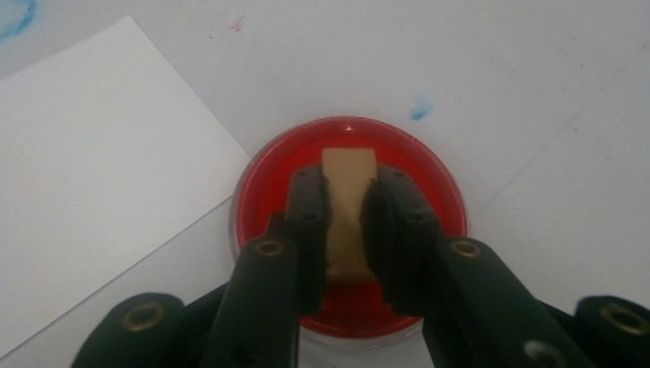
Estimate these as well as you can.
Please report the distance between the lens and the spot at pixel <552, 225>. Report lengths in millimeters. No need to be exact. Tell me briefly. Around 133 mm.
depth from camera for the spot at pixel <84, 148>
Report lengths in millimeters. No need to be exact. Tell me briefly. 135 mm or so.
Could you estimate how far the spot at pixel <76, 130> is from the camera? Report lengths in millimeters. No need to be exact. Tell me briefly. The camera is 138 mm from the spot at pixel <76, 130>.
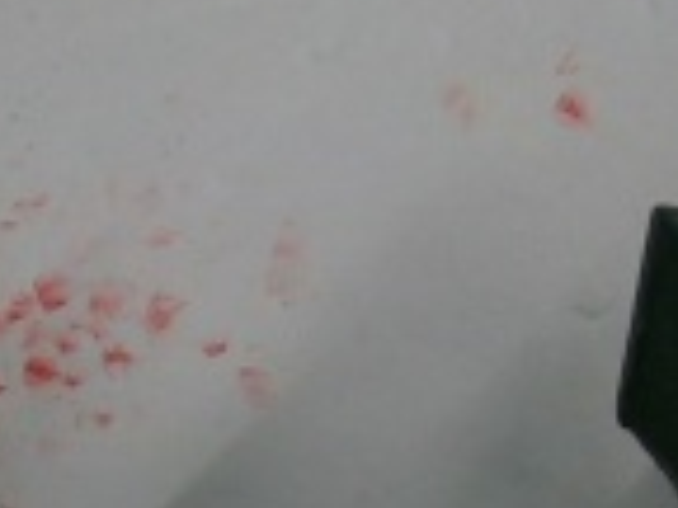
Please report the distance between the lens and the spot at pixel <313, 16>. Report lengths in millimeters. No need to be exact. Tell me briefly. Around 155 mm.
depth from camera for the spot at pixel <162, 162>
Report lengths in millimeters. No need to be exact. Tell me briefly. 145 mm or so.
Could you estimate how far the spot at pixel <666, 223> is from the camera? Report lengths in millimeters. No need to be exact. Tell me briefly. The camera is 100 mm from the spot at pixel <666, 223>.
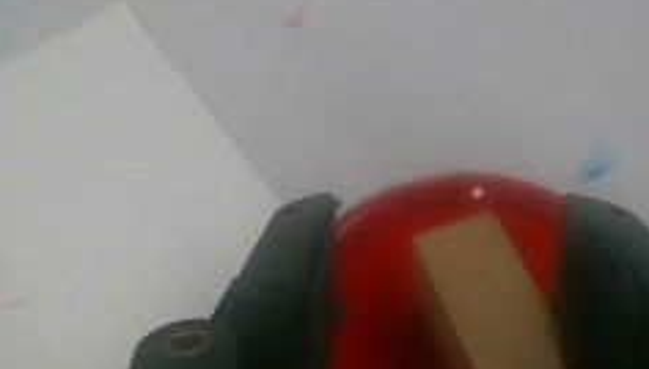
Please report the distance between the lens and the spot at pixel <298, 72>. Report lengths in millimeters. No need to be exact. Tell me briefly. Around 170 mm.
depth from camera for the spot at pixel <149, 307>
Report lengths in millimeters. No need to be exact. Tell me briefly. 136 mm or so.
Could you estimate how far the spot at pixel <545, 103> is from the camera? Report lengths in millimeters. No need to be exact. Tell me briefly. The camera is 158 mm from the spot at pixel <545, 103>.
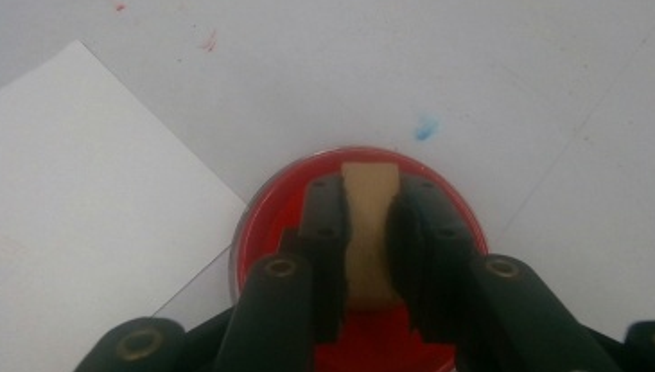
Please report the distance between the lens and the spot at pixel <447, 119>. Report lengths in millimeters. No need to be exact. Tell me briefly. Around 156 mm.
depth from camera for the spot at pixel <227, 266>
Report lengths in millimeters. No need to be exact. Tell me briefly. 126 mm or so.
Could you estimate how far the spot at pixel <377, 202> is from the camera? Report lengths in millimeters. No need to be exact. Tell me briefly. The camera is 99 mm from the spot at pixel <377, 202>.
